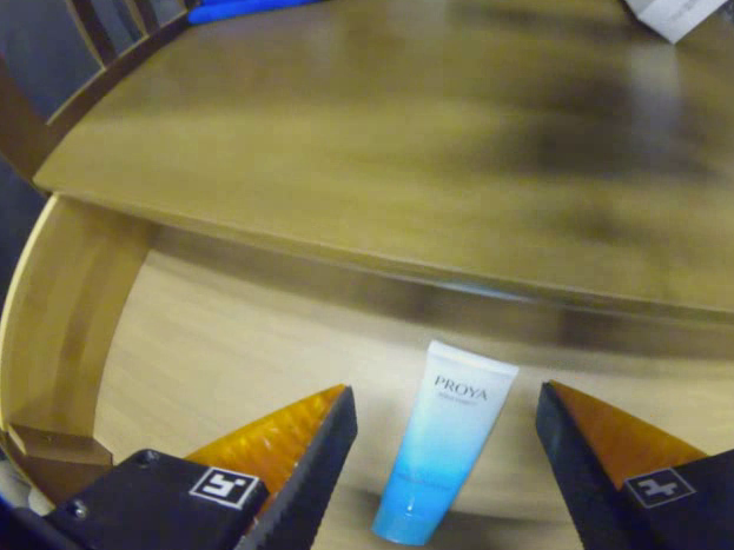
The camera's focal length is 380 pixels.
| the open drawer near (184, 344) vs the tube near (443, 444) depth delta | 2.5 inches |
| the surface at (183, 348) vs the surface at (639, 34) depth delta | 4.4 inches |
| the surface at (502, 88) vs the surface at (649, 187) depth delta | 1.2 inches |
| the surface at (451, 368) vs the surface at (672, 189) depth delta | 4.2 inches |
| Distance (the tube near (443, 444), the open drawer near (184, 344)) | 7.0 inches |
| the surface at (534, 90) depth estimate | 4.3 inches |
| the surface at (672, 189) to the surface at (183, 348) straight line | 10.9 inches |
